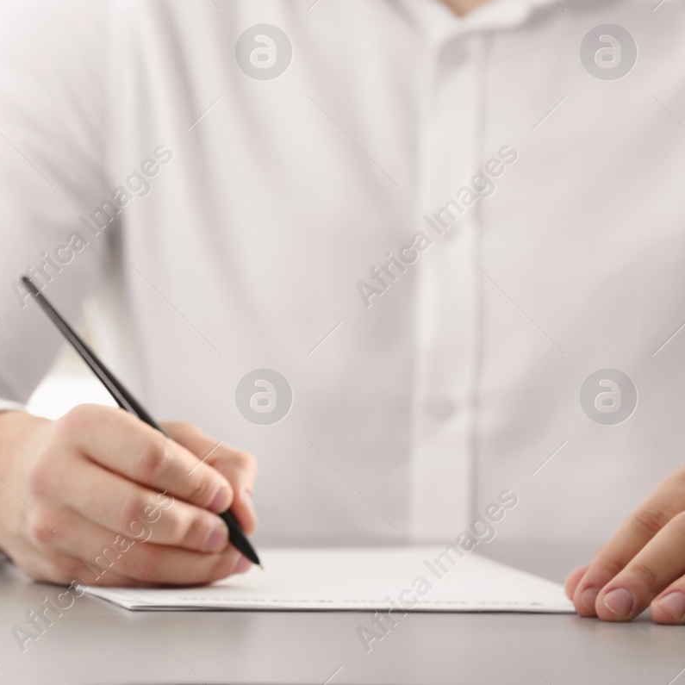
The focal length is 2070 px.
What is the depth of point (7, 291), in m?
1.29
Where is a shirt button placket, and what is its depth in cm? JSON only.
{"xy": [447, 299], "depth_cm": 131.1}
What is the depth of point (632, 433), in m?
1.31
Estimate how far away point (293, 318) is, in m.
1.34
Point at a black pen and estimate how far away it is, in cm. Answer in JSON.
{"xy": [131, 404], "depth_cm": 98.5}
